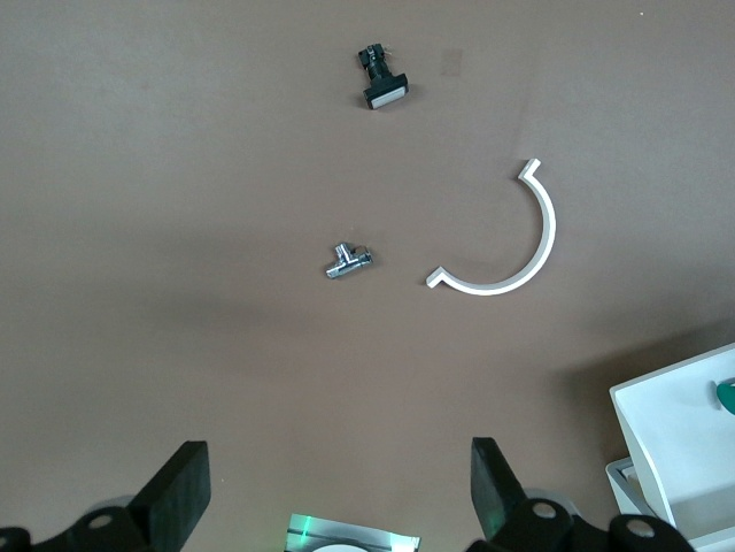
What left-right shift would put the TCP in line with the white curved strip? Reply in plain English.
In the left-right direction, the white curved strip is displaced from the claw by 9cm right.
What is the remaining forward travel for the fingers to reach the white curved strip? Reply in plain English.
Only counting the approach direction, the white curved strip is forward of the fingertip plane by 38cm.
